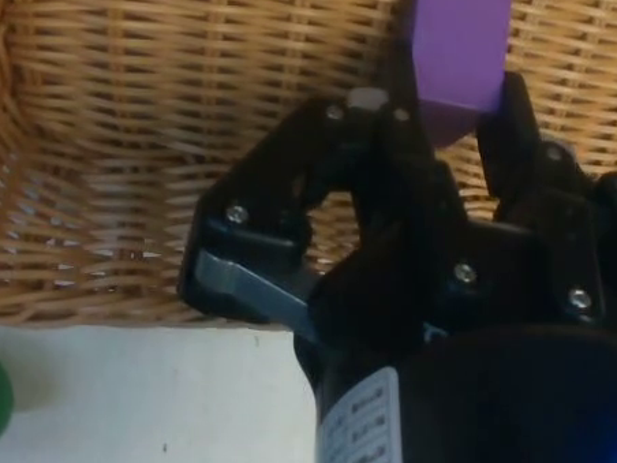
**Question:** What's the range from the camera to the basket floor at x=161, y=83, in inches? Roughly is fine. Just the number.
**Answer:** 10

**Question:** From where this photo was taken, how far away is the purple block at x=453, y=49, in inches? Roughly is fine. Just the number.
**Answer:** 9

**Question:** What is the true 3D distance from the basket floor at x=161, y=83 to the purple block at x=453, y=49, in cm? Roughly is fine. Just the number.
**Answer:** 9

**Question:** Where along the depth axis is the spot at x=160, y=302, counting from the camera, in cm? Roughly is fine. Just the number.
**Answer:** 24

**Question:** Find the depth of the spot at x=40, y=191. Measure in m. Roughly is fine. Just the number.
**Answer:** 0.26

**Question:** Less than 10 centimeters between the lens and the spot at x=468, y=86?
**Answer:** no

